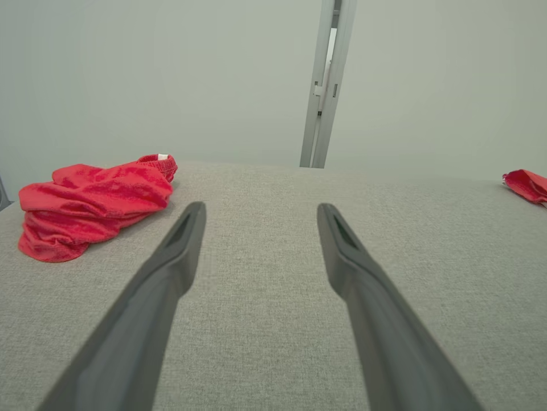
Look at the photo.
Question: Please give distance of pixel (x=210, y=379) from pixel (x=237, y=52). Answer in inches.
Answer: Straight line: 29.1 in.

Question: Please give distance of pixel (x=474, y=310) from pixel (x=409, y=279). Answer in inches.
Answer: Straight line: 2.3 in.

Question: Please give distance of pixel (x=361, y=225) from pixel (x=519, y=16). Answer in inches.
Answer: Straight line: 31.9 in.

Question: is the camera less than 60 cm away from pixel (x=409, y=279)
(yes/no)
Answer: yes

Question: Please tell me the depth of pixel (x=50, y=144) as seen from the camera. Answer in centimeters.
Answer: Close to 78.8 cm.

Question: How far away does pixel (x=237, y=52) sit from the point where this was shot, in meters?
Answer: 0.710 m from the camera.

